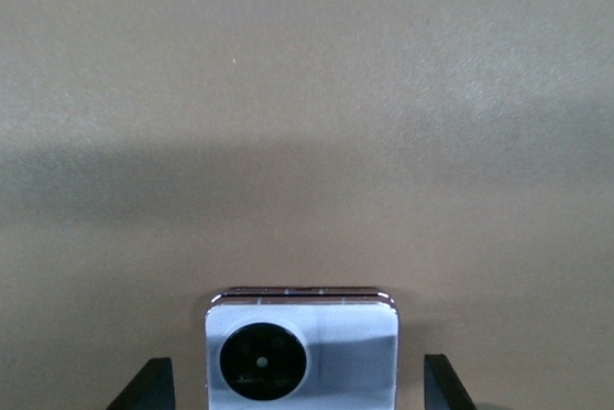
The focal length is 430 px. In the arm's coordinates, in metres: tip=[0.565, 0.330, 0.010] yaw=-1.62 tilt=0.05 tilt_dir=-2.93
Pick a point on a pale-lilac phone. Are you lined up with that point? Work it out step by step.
Pale-lilac phone: at (303, 384)
Going straight down, the gripper lands at: (299, 363)
Offset right in the picture ≈ 0.001 m
Offset up in the picture ≈ -0.005 m
Picture right, in the arm's axes = (cos(yaw), sin(yaw)) = (cos(-1.62), sin(-1.62)) = (-0.049, -0.999)
Picture up, in the arm's axes = (-sin(yaw), cos(yaw)) = (0.999, -0.049)
Move = offset right × picture right + offset up × picture up = 0.001 × (-0.049, -0.999) + (-0.005) × (0.999, -0.049) = (-0.005, -0.001) m
Target = tip + move = (0.565, 0.330) + (-0.005, -0.001) = (0.560, 0.329) m
Distance to move = √((-0.005)² + (-0.001)²) = 0.005 m
Lined up (within 0.02 m)? 0.005 < 0.02, so yes
